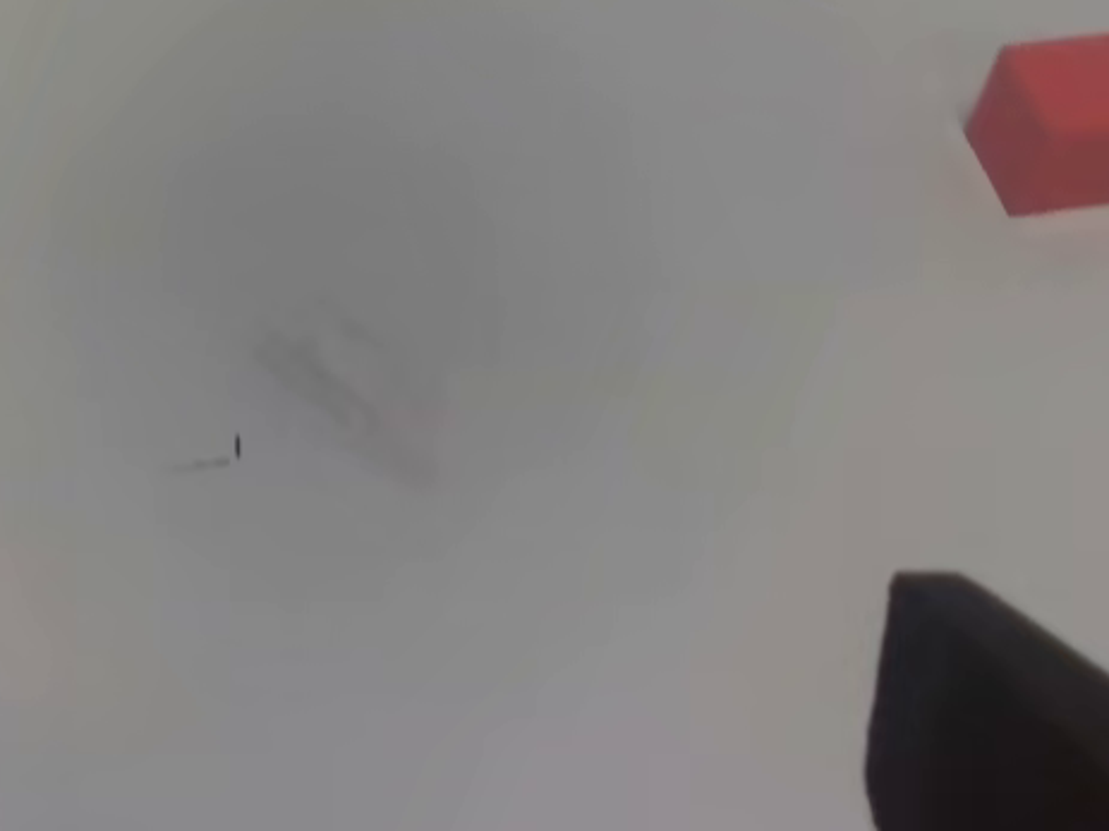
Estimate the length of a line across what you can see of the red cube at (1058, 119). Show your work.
Real size ≈ 5.1 cm
Edge pixels: (1049, 42), (1070, 208)
Size in pixels = √((1070 − 1049)² + (208 − 42)²) = 167 px
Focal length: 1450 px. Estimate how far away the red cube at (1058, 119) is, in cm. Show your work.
Depth = focal length × real size / size in pixels = 1450 × 5.1 / 167 = 44.3 cm
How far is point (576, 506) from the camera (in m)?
0.391
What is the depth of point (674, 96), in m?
0.488
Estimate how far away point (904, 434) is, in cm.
40.3
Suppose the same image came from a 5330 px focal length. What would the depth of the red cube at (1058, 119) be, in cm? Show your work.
Depth = focal length × real size / size in pixels = 5330 × 5.1 / 167 = 162.8 cm
